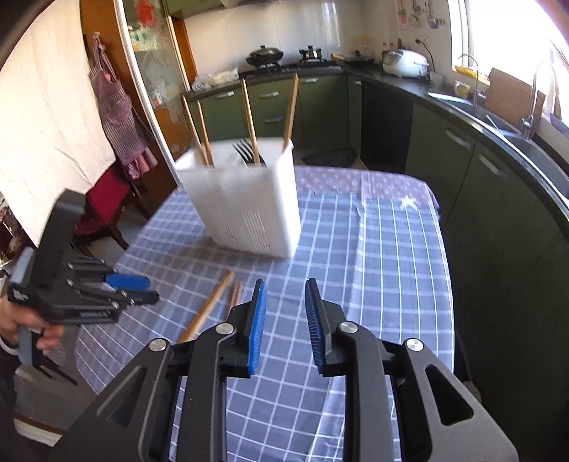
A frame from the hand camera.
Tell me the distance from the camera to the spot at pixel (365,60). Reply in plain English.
The spot at pixel (365,60) appears at a camera distance of 1292 millimetres.

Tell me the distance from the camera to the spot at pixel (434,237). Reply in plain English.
The spot at pixel (434,237) appears at a camera distance of 296 millimetres.

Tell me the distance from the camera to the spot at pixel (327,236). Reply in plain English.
The spot at pixel (327,236) appears at a camera distance of 335 millimetres.

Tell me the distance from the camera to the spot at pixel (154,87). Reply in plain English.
The spot at pixel (154,87) appears at a camera distance of 963 millimetres.

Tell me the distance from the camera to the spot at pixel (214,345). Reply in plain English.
The spot at pixel (214,345) appears at a camera distance of 70 millimetres.

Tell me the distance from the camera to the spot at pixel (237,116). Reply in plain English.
The spot at pixel (237,116) appears at a camera distance of 1539 millimetres.

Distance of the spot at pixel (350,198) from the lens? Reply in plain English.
The distance from the camera to the spot at pixel (350,198) is 386 millimetres.

